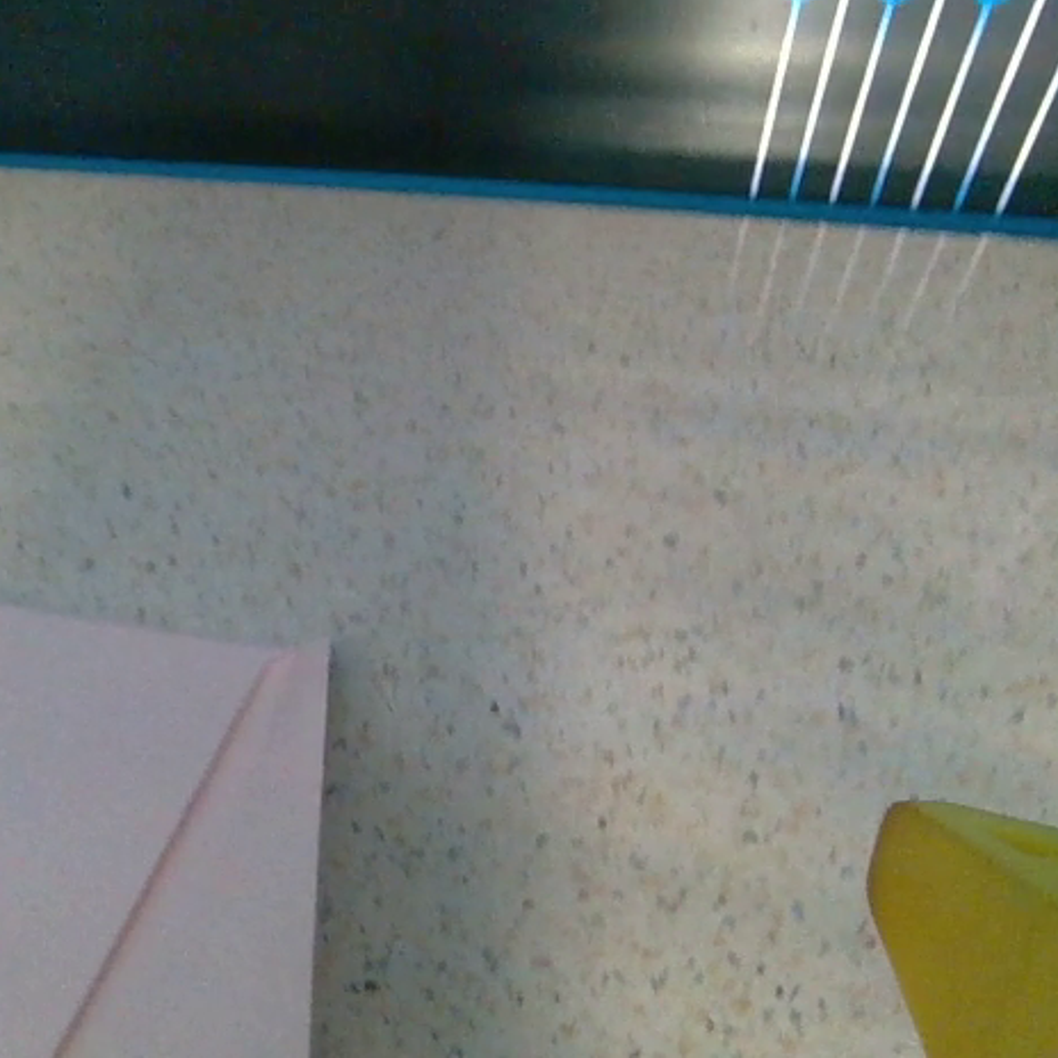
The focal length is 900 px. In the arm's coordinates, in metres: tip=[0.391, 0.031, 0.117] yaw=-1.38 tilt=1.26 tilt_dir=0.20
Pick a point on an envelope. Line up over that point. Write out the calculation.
Envelope: pixel (137, 767)
Spot straight below the gripper: below the picture
Error right in the picture ≈ -0.073 m
Error up in the picture ≈ 0.074 m
Picture right, in the arm's axes = (cos(yaw), sin(yaw)) = (cos(-1.38), sin(-1.38)) = (0.190, -0.982)
Picture up, in the arm's axes = (-sin(yaw), cos(yaw)) = (0.982, 0.190)
Move = error right * picture right + error up * picture up = -0.073 * (0.190, -0.982) + 0.074 * (0.982, 0.190) = (0.059, 0.086) m
New position = tip + move = (0.391, 0.031) + (0.059, 0.086) = (0.450, 0.117) m
Distance to move = sqrt(0.059^2 + 0.086^2) = 0.104 m
Already lined up (within 0.02 m)? 0.104 >= 0.02, so no
